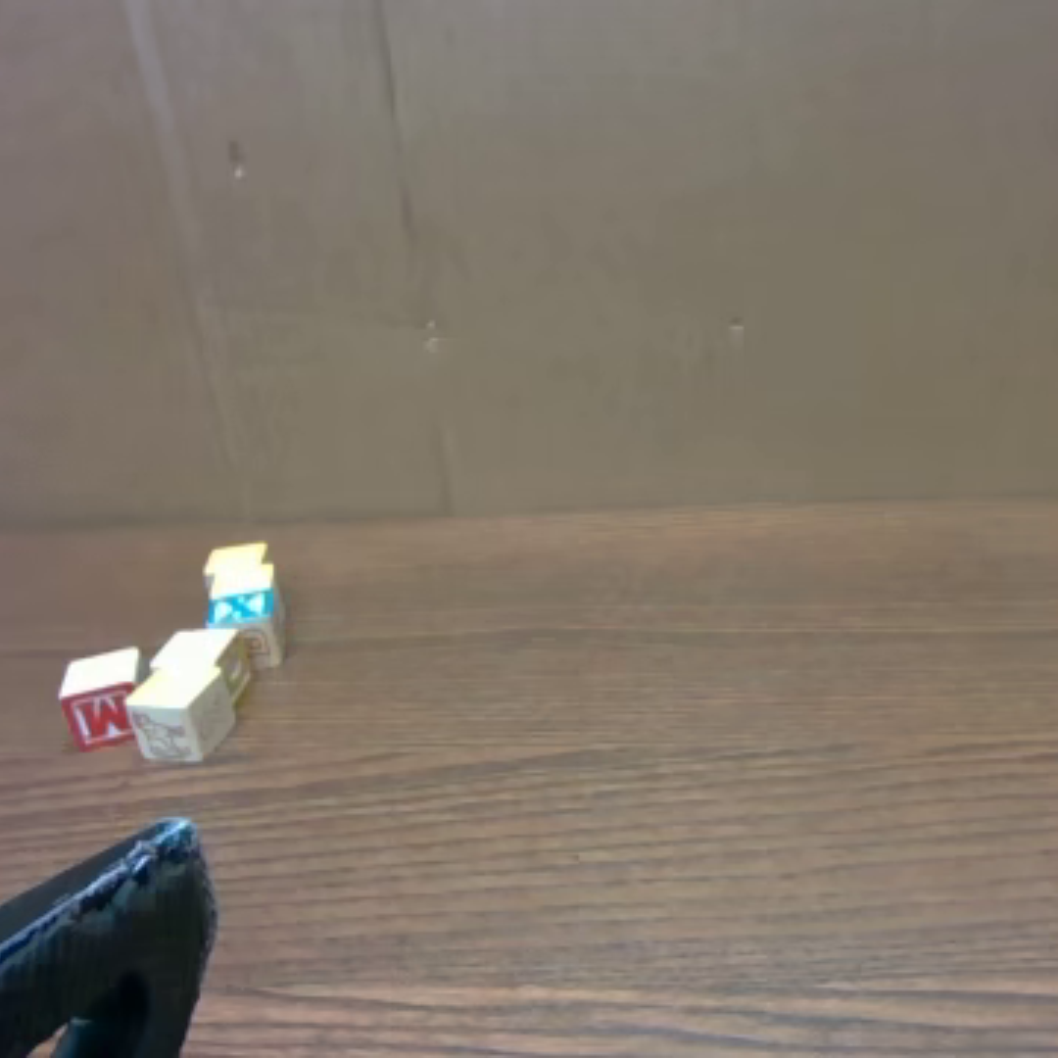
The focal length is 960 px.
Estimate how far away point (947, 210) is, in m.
0.553
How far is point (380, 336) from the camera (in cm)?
60.0
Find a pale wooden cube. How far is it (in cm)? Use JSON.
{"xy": [180, 706], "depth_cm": 40.3}
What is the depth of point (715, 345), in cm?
59.3
